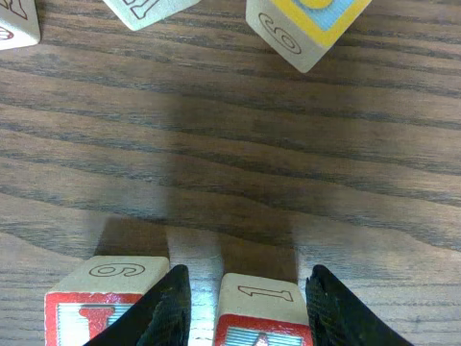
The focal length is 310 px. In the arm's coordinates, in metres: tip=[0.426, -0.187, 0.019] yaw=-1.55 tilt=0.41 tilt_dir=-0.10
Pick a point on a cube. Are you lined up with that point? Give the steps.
Cube: at (261, 318)
Where the gripper would land: (240, 257)
Error right in the image ≈ 0.006 m
Error up in the image ≈ -0.008 m
Image right, in the arm's axes = (cos(yaw), sin(yaw)) = (cos(-1.55), sin(-1.55)) = (0.021, -1.000)
Image up, in the arm's axes = (-sin(yaw), cos(yaw)) = (1.000, 0.021)
Move = error right × image right + error up × image up = 0.006 × (0.021, -1.000) + (-0.008) × (1.000, 0.021) = (-0.008, -0.006) m
New position = tip + move = (0.426, -0.187) + (-0.008, -0.006) = (0.418, -0.193) m
Distance to move = √((-0.008)² + (-0.006)²) = 0.010 m
Lined up (within 0.02 m)? 0.010 < 0.02, so yes
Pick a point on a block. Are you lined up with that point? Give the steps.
Block: at (95, 294)
Where the gripper would land: (240, 257)
Error right in the image ≈ -0.041 m
Error up in the image ≈ 0.000 m
Image right, in the arm's axes = (cos(yaw), sin(yaw)) = (cos(-1.55), sin(-1.55)) = (0.021, -1.000)
Image up, in the arm's axes = (-sin(yaw), cos(yaw)) = (1.000, 0.021)
Move = error right × image right + error up × image up = -0.041 × (0.021, -1.000) + 0.000 × (1.000, 0.021) = (-0.001, 0.041) m
New position = tip + move = (0.426, -0.187) + (-0.001, 0.041) = (0.425, -0.146) m
Distance to move = √((-0.001)² + 0.041²) = 0.041 m
Lined up (within 0.02 m)? 0.041 ≥ 0.02, so no
